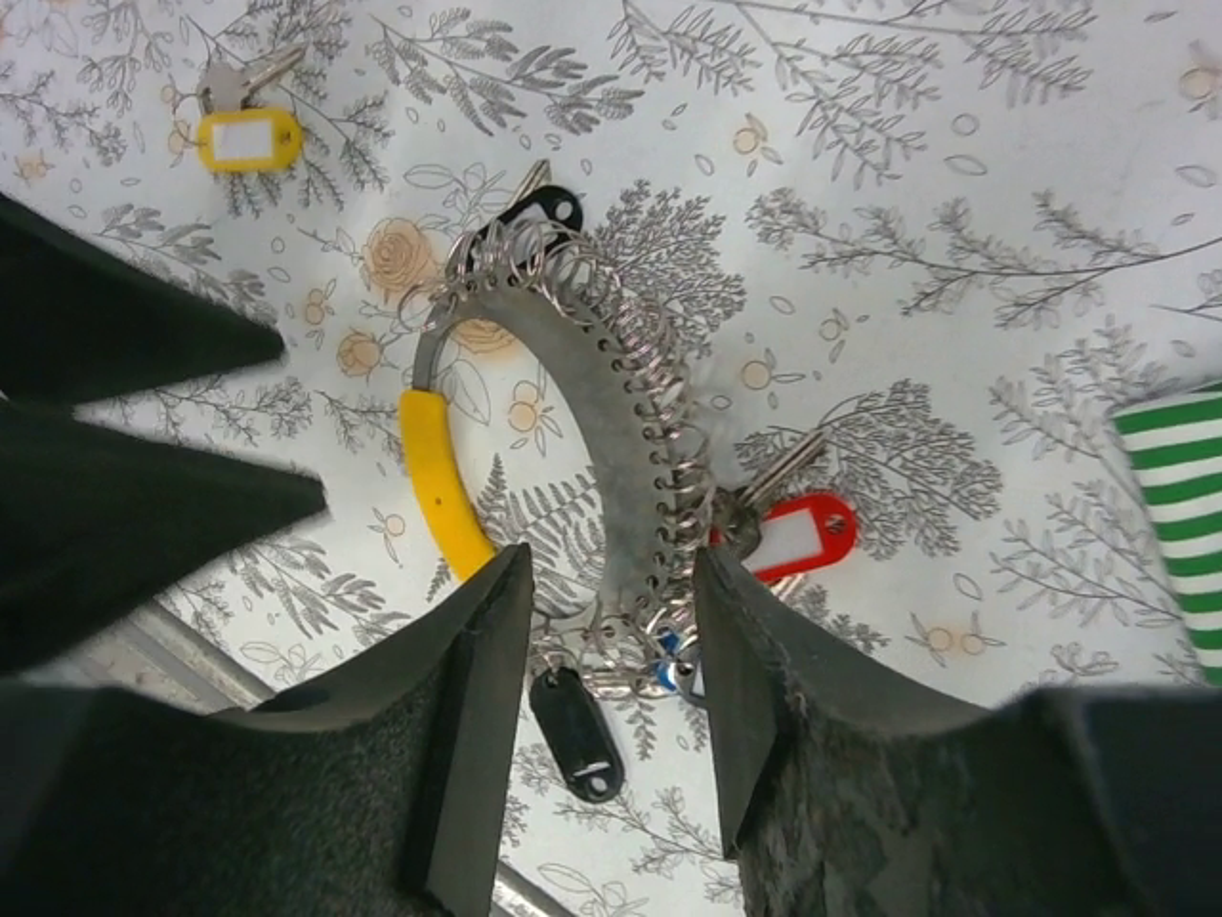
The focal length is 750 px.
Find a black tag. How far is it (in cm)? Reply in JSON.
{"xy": [566, 711], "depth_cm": 25.4}
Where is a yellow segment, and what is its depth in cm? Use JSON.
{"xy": [440, 488], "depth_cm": 26.6}
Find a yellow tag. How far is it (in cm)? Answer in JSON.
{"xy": [252, 138], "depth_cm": 28.9}
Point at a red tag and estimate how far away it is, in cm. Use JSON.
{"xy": [808, 533], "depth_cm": 22.8}
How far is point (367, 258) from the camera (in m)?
0.277
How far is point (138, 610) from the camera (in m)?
0.180
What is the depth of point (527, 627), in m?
0.140
